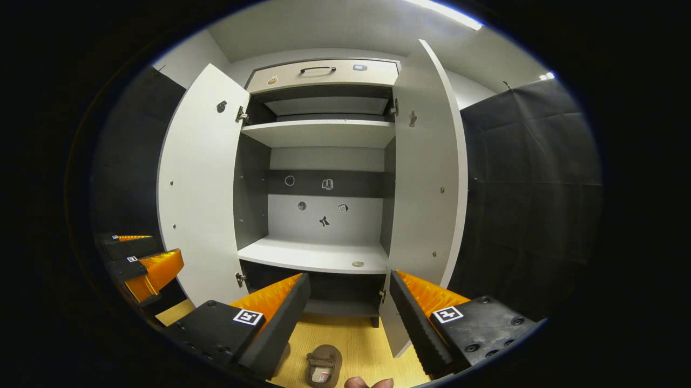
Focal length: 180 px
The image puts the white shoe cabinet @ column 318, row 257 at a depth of 51.8cm.
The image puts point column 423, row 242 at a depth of 24.8cm.
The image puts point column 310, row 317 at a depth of 50.3cm.
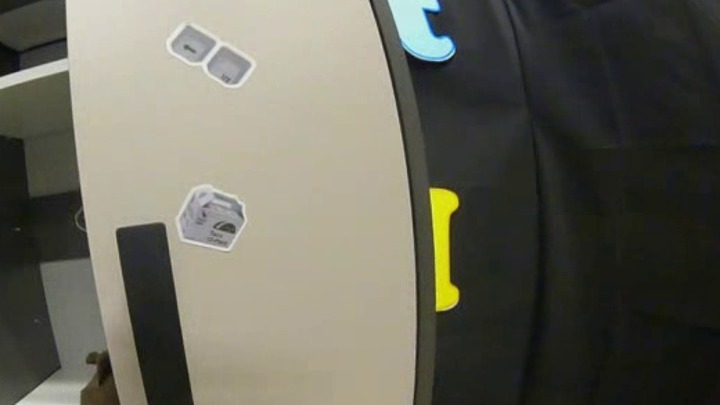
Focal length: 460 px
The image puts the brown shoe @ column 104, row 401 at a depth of 36.1cm.
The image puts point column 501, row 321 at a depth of 113.0cm.
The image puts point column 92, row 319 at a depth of 58.5cm.
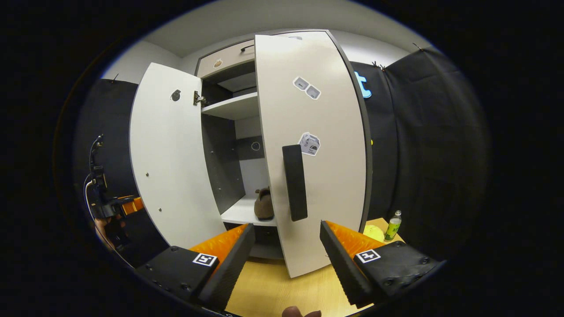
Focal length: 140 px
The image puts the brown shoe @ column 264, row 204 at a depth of 45.0cm.
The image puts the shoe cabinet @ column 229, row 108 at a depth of 42.8cm.
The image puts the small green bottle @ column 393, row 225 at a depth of 47.1cm.
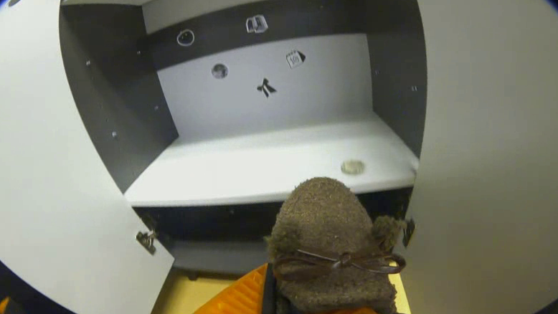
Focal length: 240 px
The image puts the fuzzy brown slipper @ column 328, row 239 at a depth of 12.3cm.
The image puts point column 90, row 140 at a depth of 27.2cm.
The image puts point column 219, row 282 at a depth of 46.4cm.
